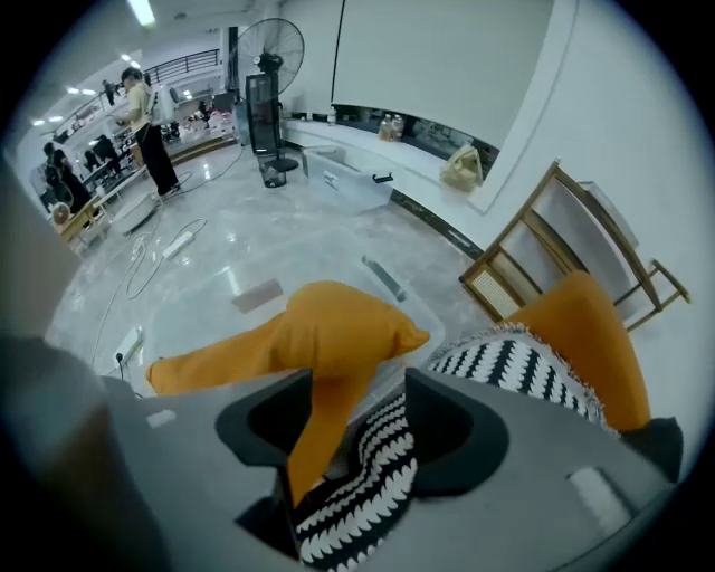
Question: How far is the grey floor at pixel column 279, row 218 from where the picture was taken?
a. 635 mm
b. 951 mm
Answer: b

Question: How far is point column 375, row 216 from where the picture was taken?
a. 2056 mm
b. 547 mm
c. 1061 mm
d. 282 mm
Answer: c

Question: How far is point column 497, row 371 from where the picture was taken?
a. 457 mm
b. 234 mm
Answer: b

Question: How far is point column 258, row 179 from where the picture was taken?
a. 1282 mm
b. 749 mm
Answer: a

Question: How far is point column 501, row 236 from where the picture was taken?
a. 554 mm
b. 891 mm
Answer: a

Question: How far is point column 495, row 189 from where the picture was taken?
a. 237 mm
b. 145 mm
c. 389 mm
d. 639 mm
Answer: d

